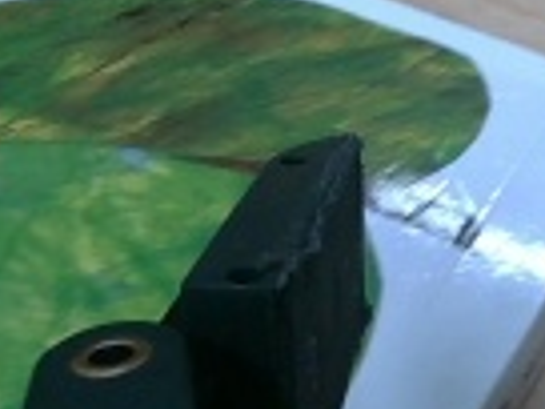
Q: I'm trying to tell which is farther from the camera, point x=90, y=346 or point x=110, y=194.
[1] point x=110, y=194 [2] point x=90, y=346
A: [1] point x=110, y=194
Q: Compute the depth of the book seen at x=42, y=158 in camera coordinates.
[1] 16.4 centimeters [2] 31.7 centimeters
A: [1] 16.4 centimeters
Q: What depth does the camera see point x=98, y=150 at?
[1] 16.2 centimeters [2] 9.4 centimeters
A: [1] 16.2 centimeters
Q: please estimate depth for point x=502, y=258
[1] 1.2 centimeters [2] 2.7 centimeters [3] 12.5 centimeters [4] 5.8 centimeters
A: [3] 12.5 centimeters
Q: What is the distance between point x=542, y=210 and the book seen at x=42, y=158, measured point to point?
[1] 16.3 centimeters [2] 2.5 centimeters [3] 4.7 centimeters [4] 8.8 centimeters
A: [4] 8.8 centimeters
Q: How far from the camera would you say point x=234, y=178 is?
[1] 14.9 centimeters [2] 31.4 centimeters
A: [1] 14.9 centimeters
Q: Could you estimate how far point x=542, y=210 is from the camera?
[1] 23.8 centimeters [2] 12.7 centimeters
A: [2] 12.7 centimeters
Q: For this image, determine the depth of point x=198, y=314.
[1] 3.7 centimeters [2] 7.5 centimeters [3] 5.3 centimeters
A: [2] 7.5 centimeters
